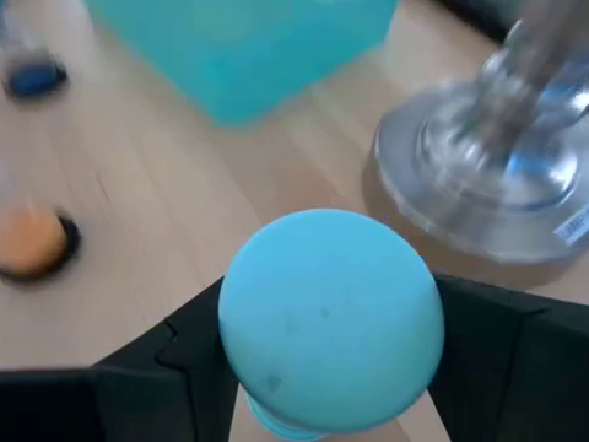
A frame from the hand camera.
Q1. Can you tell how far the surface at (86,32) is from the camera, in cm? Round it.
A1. 34 cm

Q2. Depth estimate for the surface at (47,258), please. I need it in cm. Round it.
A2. 21 cm

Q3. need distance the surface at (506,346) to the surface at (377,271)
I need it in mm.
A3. 25 mm

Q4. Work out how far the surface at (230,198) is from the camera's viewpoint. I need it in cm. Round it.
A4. 24 cm

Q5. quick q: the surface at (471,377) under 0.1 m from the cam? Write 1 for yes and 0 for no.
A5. 1

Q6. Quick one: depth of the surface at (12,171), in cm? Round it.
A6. 26 cm

